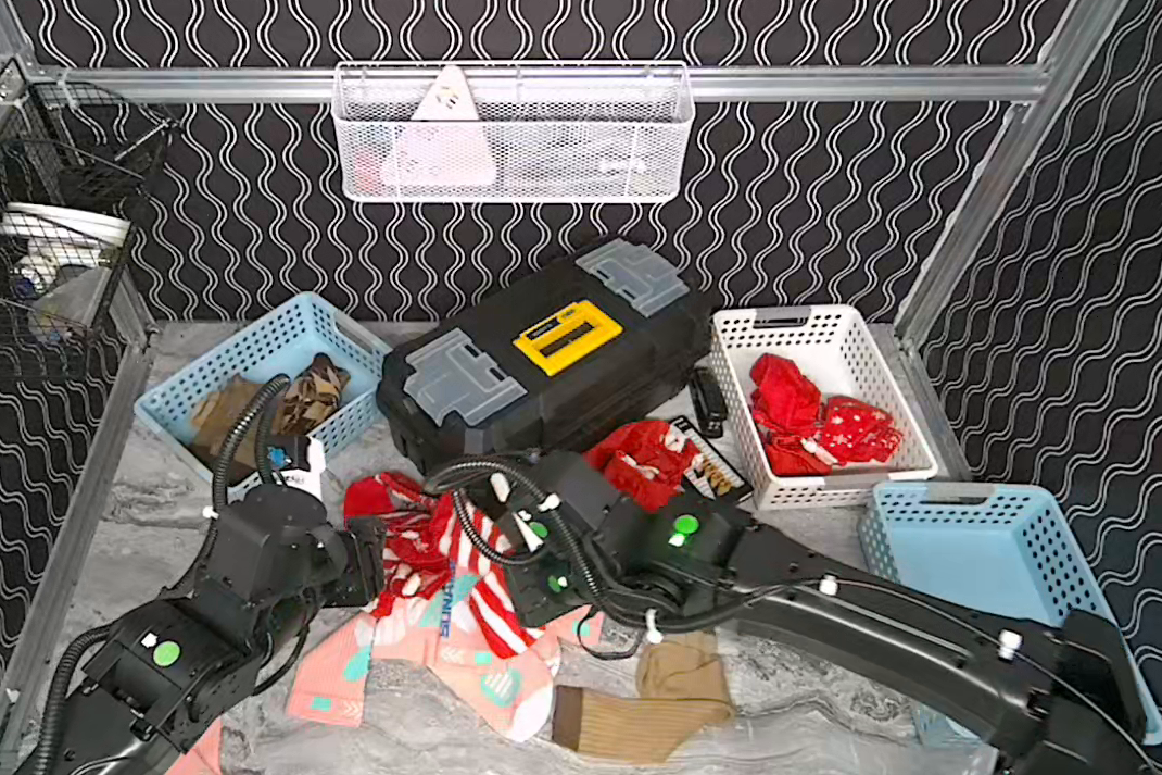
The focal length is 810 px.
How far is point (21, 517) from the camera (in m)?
0.968
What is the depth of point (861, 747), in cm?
84.9
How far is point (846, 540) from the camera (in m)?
1.004
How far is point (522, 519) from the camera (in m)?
0.582
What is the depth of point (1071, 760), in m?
0.402
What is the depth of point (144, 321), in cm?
123.8
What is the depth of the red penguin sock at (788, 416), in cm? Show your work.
Actual span ≈ 15.6 cm
Edges: (783, 356), (794, 475)
Apparent span = √((794 - 783)² + (475 - 356)²) = 120 px
Depth = focal length · actual span / apparent span = 810 · 15.6 / 120 = 105.3 cm
